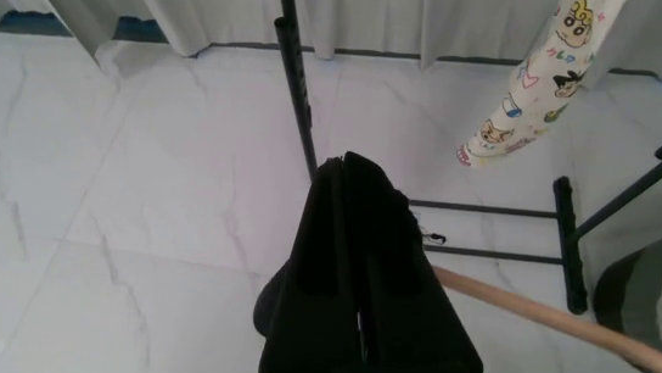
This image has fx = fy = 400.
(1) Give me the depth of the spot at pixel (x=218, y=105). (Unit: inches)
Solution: 56.9
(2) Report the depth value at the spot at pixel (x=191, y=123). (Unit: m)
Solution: 1.409
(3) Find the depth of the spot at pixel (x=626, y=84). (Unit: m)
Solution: 1.412
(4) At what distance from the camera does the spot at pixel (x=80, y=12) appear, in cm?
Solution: 127.8
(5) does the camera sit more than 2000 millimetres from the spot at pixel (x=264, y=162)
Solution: No.
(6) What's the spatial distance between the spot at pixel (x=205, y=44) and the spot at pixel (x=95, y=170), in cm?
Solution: 61.8
